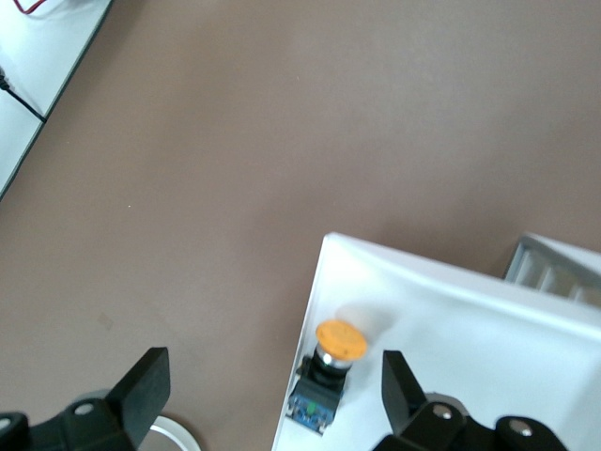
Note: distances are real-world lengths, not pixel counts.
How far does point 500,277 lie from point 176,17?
545 millimetres

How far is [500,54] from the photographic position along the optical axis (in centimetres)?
40.0

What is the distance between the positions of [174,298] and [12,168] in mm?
360

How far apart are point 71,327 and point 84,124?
361 mm

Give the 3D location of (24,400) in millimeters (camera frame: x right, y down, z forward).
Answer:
(-557, 348, 723)

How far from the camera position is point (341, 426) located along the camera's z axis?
0.987 ft

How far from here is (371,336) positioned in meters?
0.274

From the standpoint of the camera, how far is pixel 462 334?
25.2 cm

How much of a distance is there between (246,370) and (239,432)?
0.391ft

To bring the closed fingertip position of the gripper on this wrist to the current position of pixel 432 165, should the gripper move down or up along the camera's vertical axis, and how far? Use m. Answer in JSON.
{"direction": "up", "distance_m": 0.134}

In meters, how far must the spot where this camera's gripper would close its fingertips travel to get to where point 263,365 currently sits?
0.426

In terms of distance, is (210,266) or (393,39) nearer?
(393,39)

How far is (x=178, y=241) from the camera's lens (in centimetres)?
55.6

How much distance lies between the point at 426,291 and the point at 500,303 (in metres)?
0.047

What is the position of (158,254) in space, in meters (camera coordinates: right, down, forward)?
(-0.228, 0.043, 0.571)

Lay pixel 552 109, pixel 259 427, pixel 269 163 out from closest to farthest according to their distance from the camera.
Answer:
pixel 552 109, pixel 269 163, pixel 259 427

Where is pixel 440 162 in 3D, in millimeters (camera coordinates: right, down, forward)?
(167, -78, 438)

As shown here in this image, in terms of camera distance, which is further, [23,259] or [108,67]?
[23,259]

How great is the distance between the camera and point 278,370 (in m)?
0.553

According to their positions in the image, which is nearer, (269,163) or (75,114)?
(269,163)

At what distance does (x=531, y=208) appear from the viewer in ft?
1.379

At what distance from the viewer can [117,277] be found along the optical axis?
602 millimetres

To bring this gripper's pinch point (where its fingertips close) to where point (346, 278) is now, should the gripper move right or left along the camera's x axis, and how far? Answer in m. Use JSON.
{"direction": "right", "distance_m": 0.044}

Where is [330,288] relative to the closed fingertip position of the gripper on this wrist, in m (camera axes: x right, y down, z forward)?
(0.032, -0.013, 0.114)

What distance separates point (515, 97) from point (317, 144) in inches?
9.15

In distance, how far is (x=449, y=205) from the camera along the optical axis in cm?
44.4

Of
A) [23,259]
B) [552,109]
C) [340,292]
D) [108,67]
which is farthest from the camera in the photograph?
[23,259]
